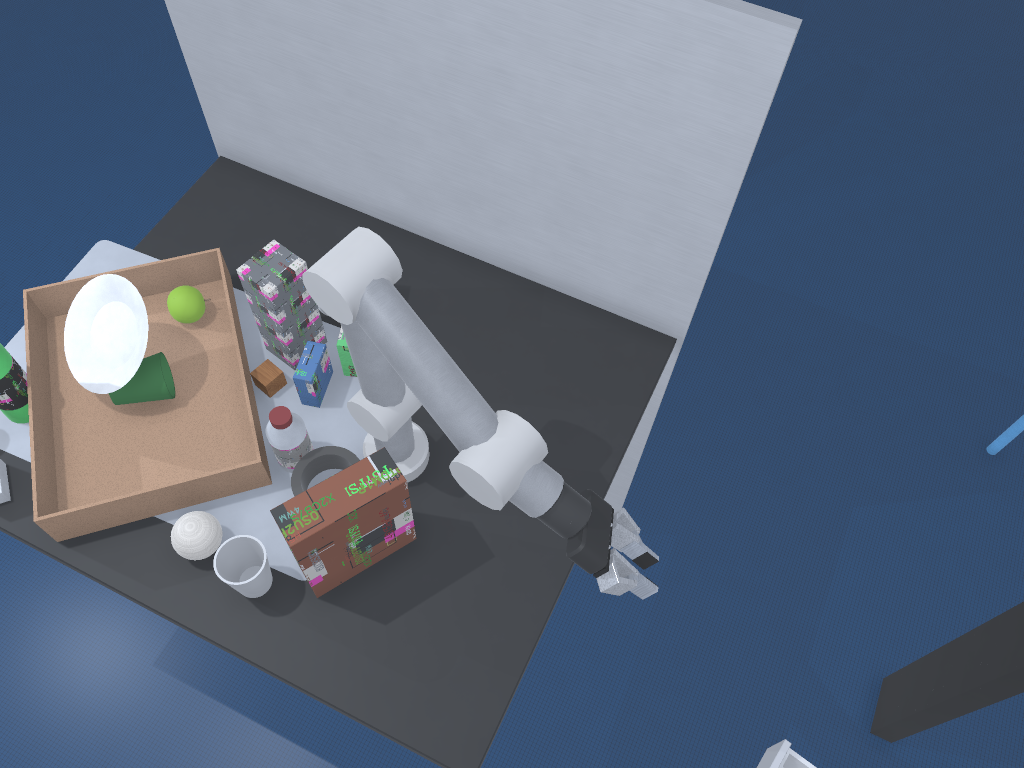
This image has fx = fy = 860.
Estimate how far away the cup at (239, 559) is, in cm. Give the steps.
Real span ≈ 8.3 cm
Endpoints: (220, 546), (271, 582)
Span in the image = √((271 − 220)² + (582 − 546)²) = 62 px
Depth = focal length × real span / span in the image = 860 × 8.3 / 62 = 115.1 cm
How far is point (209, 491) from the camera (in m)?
1.220
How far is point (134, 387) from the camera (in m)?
1.267
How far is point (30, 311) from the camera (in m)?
1.326
